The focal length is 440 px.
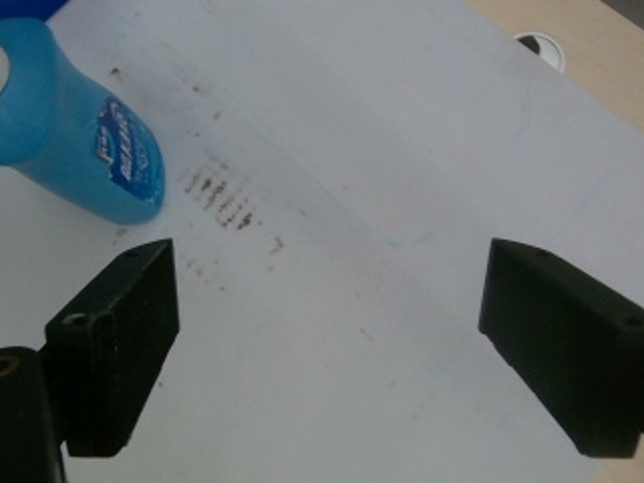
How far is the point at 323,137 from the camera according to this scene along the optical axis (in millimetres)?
362

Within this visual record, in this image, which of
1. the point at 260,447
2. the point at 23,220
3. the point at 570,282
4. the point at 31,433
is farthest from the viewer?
the point at 23,220

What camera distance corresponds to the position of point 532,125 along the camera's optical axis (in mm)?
365

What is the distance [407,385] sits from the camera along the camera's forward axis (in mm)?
331

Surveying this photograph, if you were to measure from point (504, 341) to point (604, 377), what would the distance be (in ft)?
0.085

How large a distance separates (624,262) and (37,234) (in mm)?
468

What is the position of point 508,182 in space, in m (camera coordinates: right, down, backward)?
(0.146, -0.047, -0.357)

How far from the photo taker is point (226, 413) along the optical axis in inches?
12.85

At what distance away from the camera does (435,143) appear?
36.2 cm

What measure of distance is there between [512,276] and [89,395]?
83mm

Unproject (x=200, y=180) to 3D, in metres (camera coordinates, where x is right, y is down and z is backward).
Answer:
(-0.101, -0.051, -0.355)

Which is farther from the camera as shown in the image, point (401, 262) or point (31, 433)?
point (401, 262)

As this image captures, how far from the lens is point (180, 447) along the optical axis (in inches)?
12.69

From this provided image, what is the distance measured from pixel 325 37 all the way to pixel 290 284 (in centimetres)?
21.4

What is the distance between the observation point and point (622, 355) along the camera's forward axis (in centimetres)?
7.0

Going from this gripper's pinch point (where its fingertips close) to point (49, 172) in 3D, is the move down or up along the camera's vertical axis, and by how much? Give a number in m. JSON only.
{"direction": "up", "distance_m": 0.043}

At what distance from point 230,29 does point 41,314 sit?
289mm

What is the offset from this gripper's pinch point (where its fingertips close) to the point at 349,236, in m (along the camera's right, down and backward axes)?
(0.021, -0.010, -0.236)

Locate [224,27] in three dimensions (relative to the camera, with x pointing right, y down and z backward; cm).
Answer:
(-8.6, -18.8, -37.7)

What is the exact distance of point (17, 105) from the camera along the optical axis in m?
0.186

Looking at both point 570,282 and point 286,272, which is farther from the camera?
point 286,272

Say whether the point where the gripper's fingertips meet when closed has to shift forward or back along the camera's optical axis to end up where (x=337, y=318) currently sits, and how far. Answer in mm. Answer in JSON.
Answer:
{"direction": "forward", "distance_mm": 226}

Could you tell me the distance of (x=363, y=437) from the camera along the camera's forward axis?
0.325m

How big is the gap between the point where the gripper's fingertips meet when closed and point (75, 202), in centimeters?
22.1

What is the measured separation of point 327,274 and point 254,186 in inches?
3.65

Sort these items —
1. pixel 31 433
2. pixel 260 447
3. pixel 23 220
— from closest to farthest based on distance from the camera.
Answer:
1. pixel 31 433
2. pixel 260 447
3. pixel 23 220
